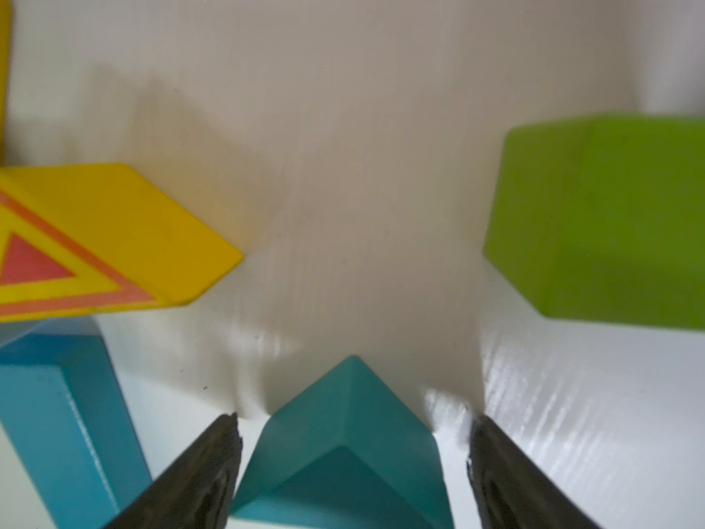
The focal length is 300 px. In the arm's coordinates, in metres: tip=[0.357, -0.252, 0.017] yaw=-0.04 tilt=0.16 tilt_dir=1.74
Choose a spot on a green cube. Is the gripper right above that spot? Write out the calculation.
Green cube: pixel (628, 219)
Spot straight below the gripper: (355, 430)
Offset right in the image ~ 0.042 m
Offset up in the image ~ 0.069 m
Image right, in the arm's axes = (cos(yaw), sin(yaw)) = (cos(-0.04), sin(-0.04)) = (0.999, -0.040)
Image up, in the arm's axes = (-sin(yaw), cos(yaw)) = (0.040, 0.999)
Move = offset right * image right + offset up * image up = 0.042 * (0.999, -0.040) + 0.069 * (0.040, 0.999) = (0.045, 0.067) m
Target = tip + move = (0.357, -0.252) + (0.045, 0.067) = (0.402, -0.185) m
Distance to move = sqrt(0.045**2 + 0.067**2) = 0.081 m
Lined up (within 0.02 m)? 0.081 >= 0.02, so no
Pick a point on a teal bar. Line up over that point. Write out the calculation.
Teal bar: pixel (56, 411)
Spot straight below the gripper: (355, 430)
Offset right in the image ~ -0.089 m
Offset up in the image ~ 0.011 m
Image right, in the arm's axes = (cos(yaw), sin(yaw)) = (cos(-0.04), sin(-0.04)) = (0.999, -0.040)
Image up, in the arm's axes = (-sin(yaw), cos(yaw)) = (0.040, 0.999)
Move = offset right * image right + offset up * image up = -0.089 * (0.999, -0.040) + 0.011 * (0.040, 0.999) = (-0.088, 0.015) m
Target = tip + move = (0.357, -0.252) + (-0.088, 0.015) = (0.269, -0.237) m
Distance to move = sqrt((-0.088)**2 + 0.015**2) = 0.089 m
Lined up before moving (within 0.02 m)? 0.089 >= 0.02, so no
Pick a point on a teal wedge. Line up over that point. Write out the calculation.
Teal wedge: pixel (343, 440)
Spot straight below the gripper: (355, 430)
Offset right in the image ~ -0.001 m
Offset up in the image ~ 0.021 m (measured parallel to the ground, though from here the point appears below the landing spot)
Image right, in the arm's axes = (cos(yaw), sin(yaw)) = (cos(-0.04), sin(-0.04)) = (0.999, -0.040)
Image up, in the arm's axes = (-sin(yaw), cos(yaw)) = (0.040, 0.999)
Move = offset right * image right + offset up * image up = -0.001 * (0.999, -0.040) + 0.021 * (0.040, 0.999) = (0.000, 0.021) m
Target = tip + move = (0.357, -0.252) + (0.000, 0.021) = (0.357, -0.231) m
Distance to move = sqrt(0.000**2 + 0.021**2) = 0.021 m
Lined up before moving (within 0.02 m)? 0.021 >= 0.02, so no
